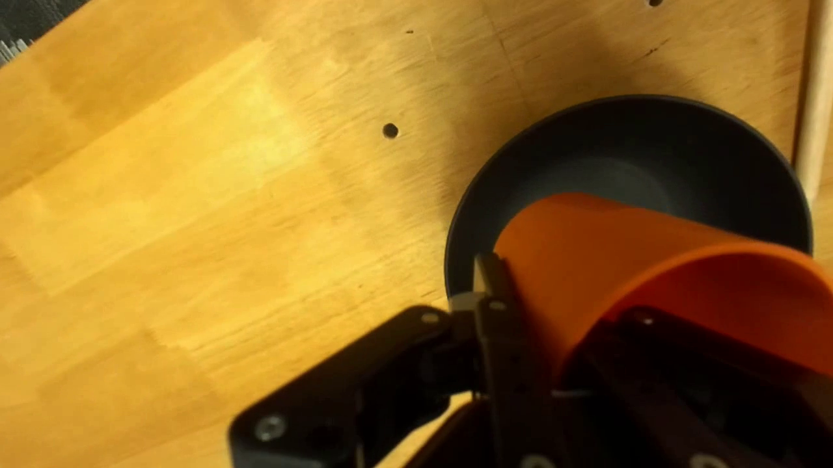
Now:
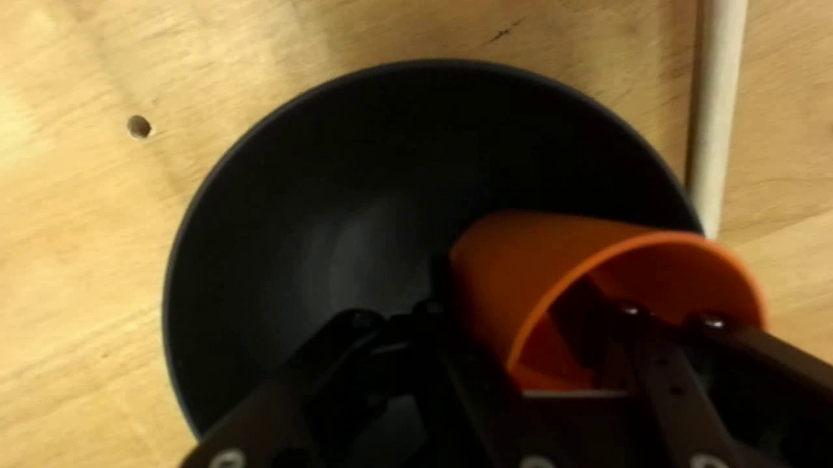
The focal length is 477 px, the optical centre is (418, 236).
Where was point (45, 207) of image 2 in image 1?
[326, 188]
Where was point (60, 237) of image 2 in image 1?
[334, 207]
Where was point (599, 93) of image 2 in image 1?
[724, 89]
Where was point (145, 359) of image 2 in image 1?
[386, 288]
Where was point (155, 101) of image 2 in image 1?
[402, 113]
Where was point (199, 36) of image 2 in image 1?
[434, 68]
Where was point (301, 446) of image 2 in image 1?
on the gripper
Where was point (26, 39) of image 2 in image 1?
[319, 78]
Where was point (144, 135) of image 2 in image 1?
[393, 136]
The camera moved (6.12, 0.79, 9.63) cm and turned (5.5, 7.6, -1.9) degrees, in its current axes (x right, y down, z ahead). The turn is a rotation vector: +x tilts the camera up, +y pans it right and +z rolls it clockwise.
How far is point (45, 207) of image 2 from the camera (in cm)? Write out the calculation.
Same point in image 1: (326, 188)
Lens distortion: small
With the camera's turn undone = (326, 188) rotated by (-5.5, -7.6, 1.9) degrees = (260, 229)
Parallax in x = 260 - 45 = 215 px
Pixels from centre = 260 - 418 = -158 px
Depth = (focal length · move right - pixels from centre · move ahead) / parallax = (477 · 6.12 - (-158) · 9.63) / 215 = (2919.24 - (-1521.54)) / 215 = 4440.78 / 215 = 20.7 cm
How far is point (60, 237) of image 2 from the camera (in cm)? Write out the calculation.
Same point in image 1: (334, 207)
Lens distortion: small
With the camera's turn undone = (334, 207) rotated by (-5.5, -7.6, 1.9) degrees = (267, 249)
Parallax in x = 267 - 60 = 207 px
Pixels from centre = 267 - 418 = -151 px
Depth = (focal length · move right - pixels from centre · move ahead) / parallax = (477 · 6.12 - (-151) · 9.63) / 207 = (2919.24 - (-1454.13)) / 207 = 4373.37 / 207 = 21.1 cm
